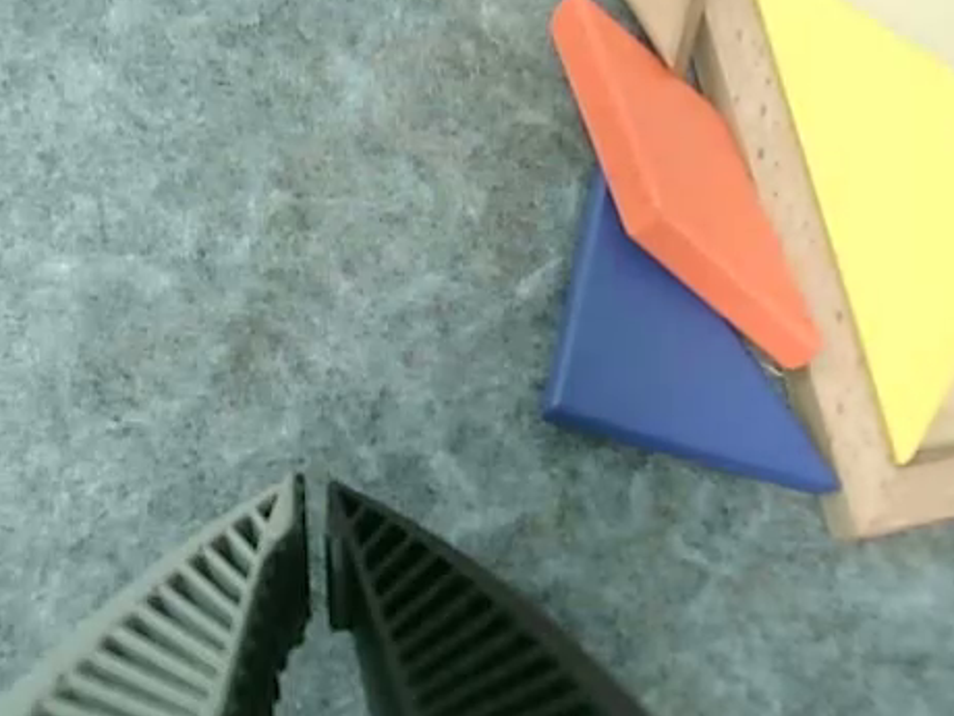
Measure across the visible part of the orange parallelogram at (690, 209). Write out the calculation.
Actual size ≈ 5.9 cm
Edge pixels: (601, 7), (747, 337)
Size in pixels = √((747 - 601)² + (337 - 7)²) = 361 px
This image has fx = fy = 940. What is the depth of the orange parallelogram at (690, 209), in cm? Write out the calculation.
Depth = focal length × actual size / size in pixels = 940 × 5.9 / 361 = 15.4 cm
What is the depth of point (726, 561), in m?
0.145
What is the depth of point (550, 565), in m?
0.142
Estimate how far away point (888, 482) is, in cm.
14.6
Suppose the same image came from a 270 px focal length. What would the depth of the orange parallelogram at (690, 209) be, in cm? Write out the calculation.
Depth = focal length × actual size / size in pixels = 270 × 5.9 / 361 = 4.4 cm
